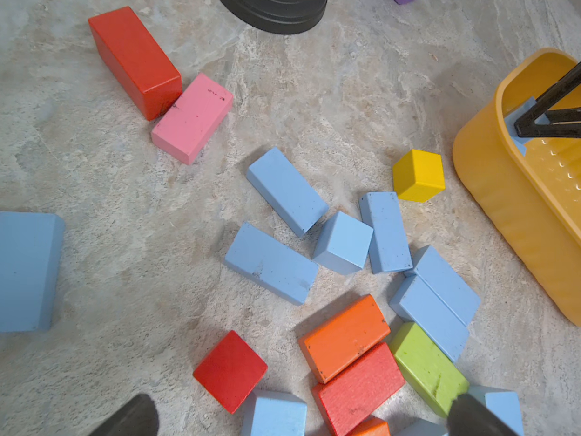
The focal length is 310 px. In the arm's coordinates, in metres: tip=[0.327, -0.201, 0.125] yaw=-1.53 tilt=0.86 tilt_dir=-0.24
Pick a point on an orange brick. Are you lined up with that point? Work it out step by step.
Orange brick: at (334, 344)
Where the gripper would land, going straight down: (258, 379)
Error right in the image ≈ 0.050 m
Error up in the image ≈ 0.016 m
Image right, in the arm's axes = (cos(yaw), sin(yaw)) = (cos(-1.53), sin(-1.53)) = (0.041, -0.999)
Image up, in the arm's axes = (-sin(yaw), cos(yaw)) = (0.999, 0.041)
Move = error right · image right + error up · image up = 0.050 · (0.041, -0.999) + 0.016 · (0.999, 0.041) = (0.018, -0.049) m
Target = tip + move = (0.327, -0.201) + (0.018, -0.049) = (0.345, -0.250) m
Distance to move = √(0.018² + (-0.049)²) = 0.052 m
Lined up (within 0.02 m)? 0.052 ≥ 0.02, so no
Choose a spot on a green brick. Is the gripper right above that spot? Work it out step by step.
Green brick: at (430, 373)
Where the gripper would land, going straight down: (258, 379)
Error right in the image ≈ 0.122 m
Error up in the image ≈ -0.001 m
Image right, in the arm's axes = (cos(yaw), sin(yaw)) = (cos(-1.53), sin(-1.53)) = (0.041, -0.999)
Image up, in the arm's axes = (-sin(yaw), cos(yaw)) = (0.999, 0.041)
Move = error right · image right + error up · image up = 0.122 · (0.041, -0.999) + (-0.001) · (0.999, 0.041) = (0.004, -0.122) m
Target = tip + move = (0.327, -0.201) + (0.004, -0.122) = (0.331, -0.323) m
Distance to move = √(0.004² + (-0.122)²) = 0.122 m
Lined up (within 0.02 m)? 0.122 ≥ 0.02, so no
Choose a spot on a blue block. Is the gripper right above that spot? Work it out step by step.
Blue block: at (17, 282)
Where the gripper would land, going straight down: (258, 379)
Error right in the image ≈ -0.123 m
Error up in the image ≈ 0.045 m
Image right, in the arm's axes = (cos(yaw), sin(yaw)) = (cos(-1.53), sin(-1.53)) = (0.041, -0.999)
Image up, in the arm's axes = (-sin(yaw), cos(yaw)) = (0.999, 0.041)
Move = error right · image right + error up · image up = -0.123 · (0.041, -0.999) + 0.045 · (0.999, 0.041) = (0.040, 0.125) m
Target = tip + move = (0.327, -0.201) + (0.040, 0.125) = (0.367, -0.076) m
Distance to move = √(0.040² + 0.125²) = 0.131 m
Lined up (within 0.02 m)? 0.131 ≥ 0.02, so no
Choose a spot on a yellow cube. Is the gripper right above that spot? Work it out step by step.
Yellow cube: at (418, 173)
Where the gripper would land, going straight down: (258, 379)
Error right in the image ≈ 0.116 m
Error up in the image ≈ 0.132 m
Image right, in the arm's axes = (cos(yaw), sin(yaw)) = (cos(-1.53), sin(-1.53)) = (0.041, -0.999)
Image up, in the arm's axes = (-sin(yaw), cos(yaw)) = (0.999, 0.041)
Move = error right · image right + error up · image up = 0.116 · (0.041, -0.999) + 0.132 · (0.999, 0.041) = (0.137, -0.110) m
Target = tip + move = (0.327, -0.201) + (0.137, -0.110) = (0.464, -0.311) m
Distance to move = √(0.137² + (-0.110)²) = 0.176 m
Lined up (within 0.02 m)? 0.176 ≥ 0.02, so no
